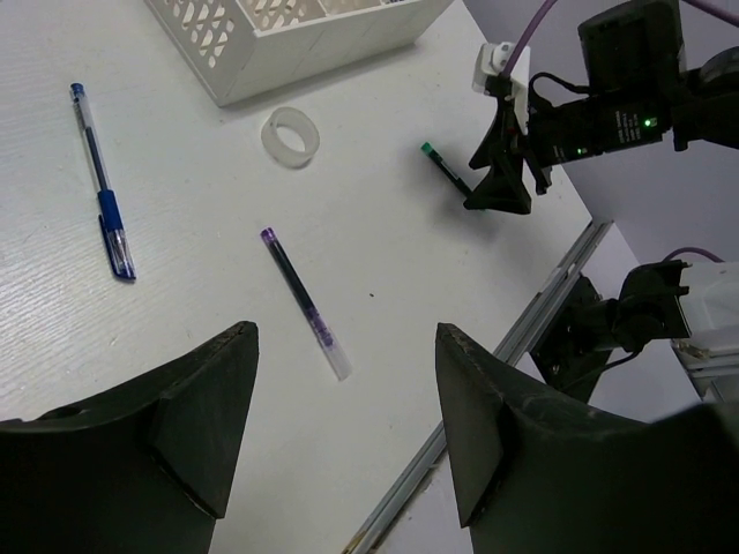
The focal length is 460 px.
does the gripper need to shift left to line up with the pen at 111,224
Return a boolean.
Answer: true
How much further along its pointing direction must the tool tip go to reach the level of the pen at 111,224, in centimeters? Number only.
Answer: 14.3
